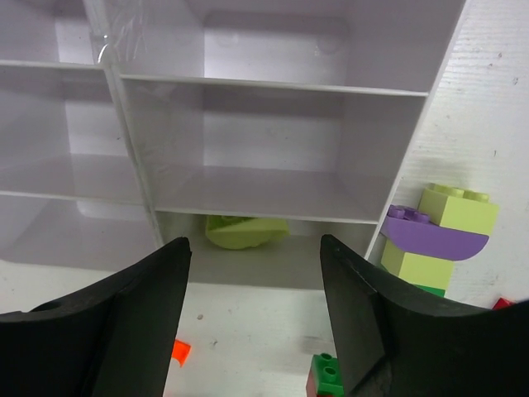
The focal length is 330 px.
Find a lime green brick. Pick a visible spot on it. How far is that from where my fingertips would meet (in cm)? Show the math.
Where the fingertips would meet: at (254, 243), depth ≈ 14.9 cm
Lime green brick: at (452, 208), depth ≈ 19.0 cm
Forward = object depth - fingertip depth = 19.0 - 14.9 = 4.1 cm
Right of the fingertips ≈ 11.5 cm
Down from the fingertips ≈ -1.5 cm
Straight-line distance = √(forward² + right² + down²) = √(4.1² + 11.5² + (-1.5)²) = 12.3 cm
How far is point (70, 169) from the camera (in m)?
0.179
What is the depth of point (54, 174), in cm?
16.8
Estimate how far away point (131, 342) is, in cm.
8.6
